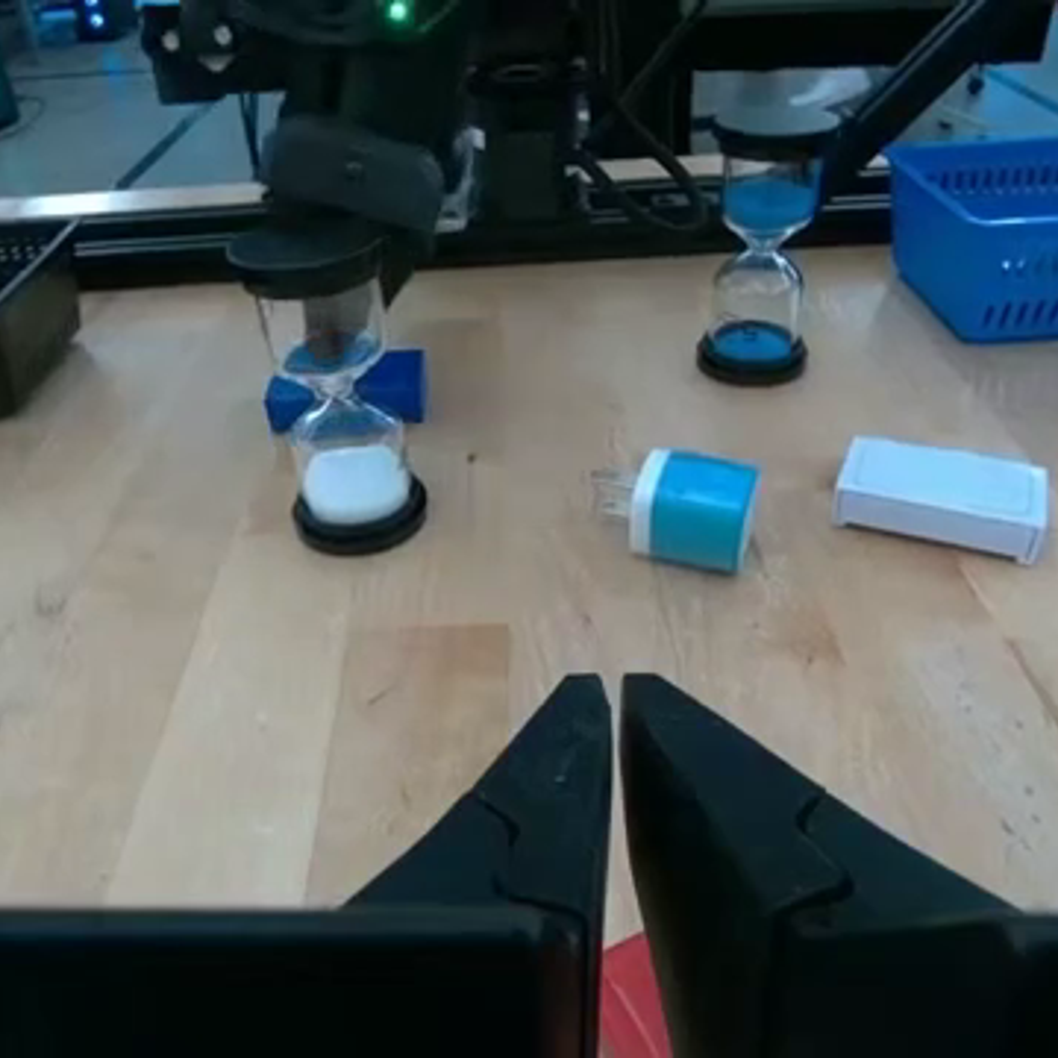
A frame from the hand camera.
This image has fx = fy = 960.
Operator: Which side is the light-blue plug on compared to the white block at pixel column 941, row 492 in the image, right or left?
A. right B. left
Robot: B
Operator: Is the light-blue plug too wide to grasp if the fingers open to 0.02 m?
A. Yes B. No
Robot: A
